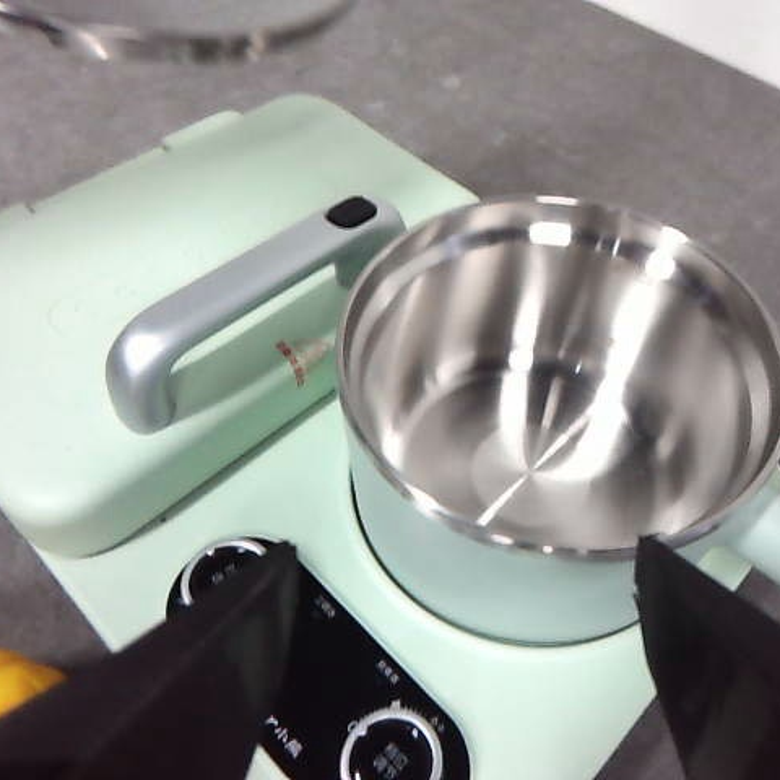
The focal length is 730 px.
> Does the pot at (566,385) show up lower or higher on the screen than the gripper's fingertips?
Higher.
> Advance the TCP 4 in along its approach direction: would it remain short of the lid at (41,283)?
Yep.
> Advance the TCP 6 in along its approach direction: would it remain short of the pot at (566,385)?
Yep.
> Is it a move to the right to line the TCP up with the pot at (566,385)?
Yep.
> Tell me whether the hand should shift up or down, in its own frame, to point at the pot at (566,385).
down
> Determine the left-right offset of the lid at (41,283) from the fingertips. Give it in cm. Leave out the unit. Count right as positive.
-18.6
